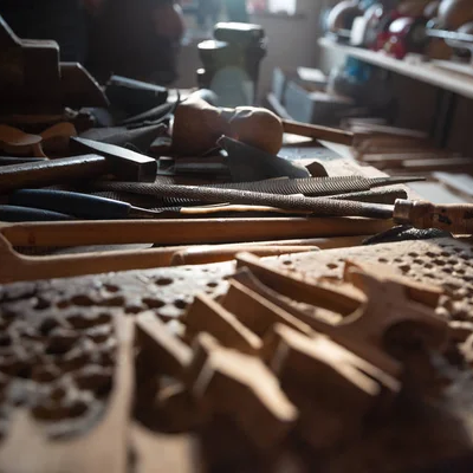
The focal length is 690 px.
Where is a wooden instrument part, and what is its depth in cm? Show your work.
Location: (348, 344)
Endpoints: (235, 273), (397, 376)
Apparent span = sqrt((397 - 235)**2 + (376 - 273)**2) = 192 px
Physical span ~ 11.7 cm
Distance = focal length * physical span / apparent span = 690 * 11.7 / 192 = 42.0 cm
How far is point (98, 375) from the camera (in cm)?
41.3
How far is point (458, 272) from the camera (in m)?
0.54
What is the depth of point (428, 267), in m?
0.55
